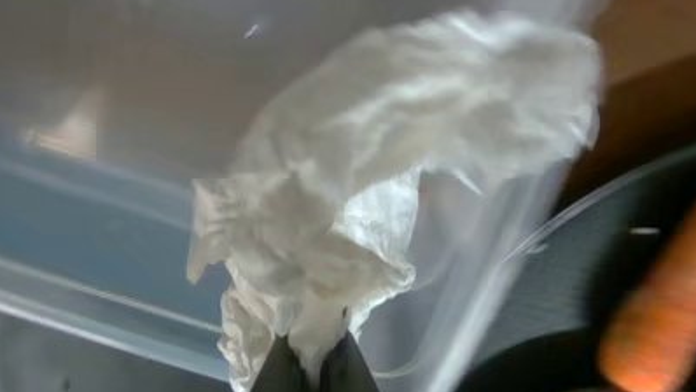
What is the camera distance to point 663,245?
0.257 m

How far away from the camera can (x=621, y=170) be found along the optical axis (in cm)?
25.0

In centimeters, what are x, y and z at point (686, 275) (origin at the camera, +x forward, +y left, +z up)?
(23.9, -13.8, -3.2)

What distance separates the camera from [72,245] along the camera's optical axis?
0.904 feet

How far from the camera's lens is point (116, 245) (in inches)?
10.87

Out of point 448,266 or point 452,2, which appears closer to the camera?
point 452,2

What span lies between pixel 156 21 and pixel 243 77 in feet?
0.151

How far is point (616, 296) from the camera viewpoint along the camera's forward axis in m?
0.267

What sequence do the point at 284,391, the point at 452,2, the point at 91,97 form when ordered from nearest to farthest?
1. the point at 284,391
2. the point at 452,2
3. the point at 91,97

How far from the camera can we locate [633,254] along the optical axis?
10.23 inches

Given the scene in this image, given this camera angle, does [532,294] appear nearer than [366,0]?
No

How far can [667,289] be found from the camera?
9.53 inches

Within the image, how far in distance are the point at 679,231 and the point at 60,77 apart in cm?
28.3

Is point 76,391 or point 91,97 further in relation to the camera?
point 76,391

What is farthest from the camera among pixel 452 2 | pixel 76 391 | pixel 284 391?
pixel 76 391

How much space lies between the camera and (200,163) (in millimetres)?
264

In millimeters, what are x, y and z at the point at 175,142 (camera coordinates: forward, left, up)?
(262, 81, 25)

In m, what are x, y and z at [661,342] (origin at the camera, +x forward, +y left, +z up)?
(0.248, -0.132, -0.061)

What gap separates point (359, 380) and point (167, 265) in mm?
222

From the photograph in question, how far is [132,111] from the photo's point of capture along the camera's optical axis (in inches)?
10.19

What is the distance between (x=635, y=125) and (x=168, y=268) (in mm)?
223

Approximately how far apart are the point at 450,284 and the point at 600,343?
0.077 meters

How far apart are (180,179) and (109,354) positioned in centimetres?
11.2
